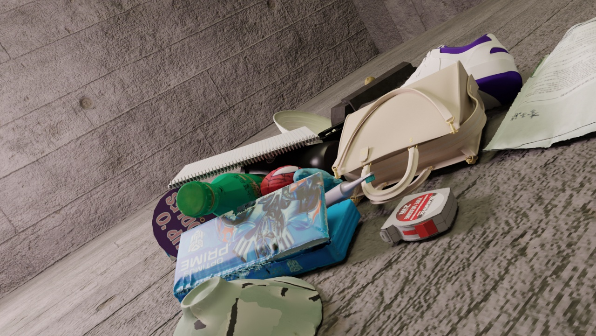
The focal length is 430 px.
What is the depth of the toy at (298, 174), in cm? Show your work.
Edges: (260, 186), (342, 180)
True size ≈ 11.8 cm
Apparent size = √((342 − 260)² + (186 − 180)²) = 82 px
Depth = focal length × true size ÷ apparent size = 430 × 11.8 ÷ 82 = 61.9 cm
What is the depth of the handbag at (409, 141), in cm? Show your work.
Edges: (333, 172), (482, 102)
True size ≈ 20.6 cm
Apparent size = √((482 − 333)² + (172 − 102)²) = 165 px
Depth = focal length × true size ÷ apparent size = 430 × 20.6 ÷ 165 = 53.7 cm
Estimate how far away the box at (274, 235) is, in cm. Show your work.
Edges: (175, 269), (360, 214)
True size ≈ 23.1 cm
Apparent size = √((360 − 175)² + (269 − 214)²) = 193 px
Depth = focal length × true size ÷ apparent size = 430 × 23.1 ÷ 193 = 51.5 cm
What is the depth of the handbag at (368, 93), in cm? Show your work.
Edges: (330, 118), (413, 66)
True size ≈ 21.0 cm
Apparent size = √((413 − 330)² + (118 − 66)²) = 98 px
Depth = focal length × true size ÷ apparent size = 430 × 21.0 ÷ 98 = 92.1 cm
